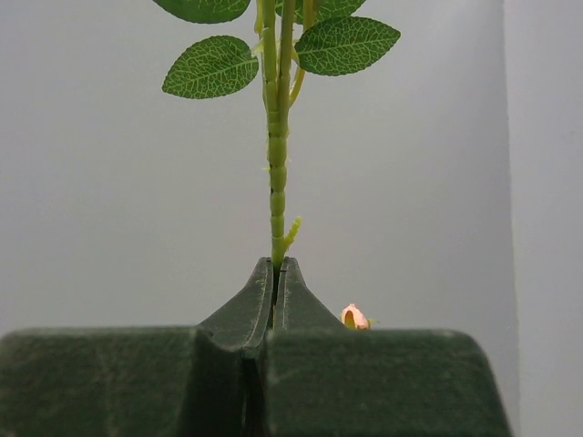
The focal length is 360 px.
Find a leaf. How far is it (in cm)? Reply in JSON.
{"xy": [217, 66], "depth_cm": 11.5}
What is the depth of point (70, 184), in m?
0.528
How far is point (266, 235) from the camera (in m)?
0.549
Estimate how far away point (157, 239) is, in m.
0.541
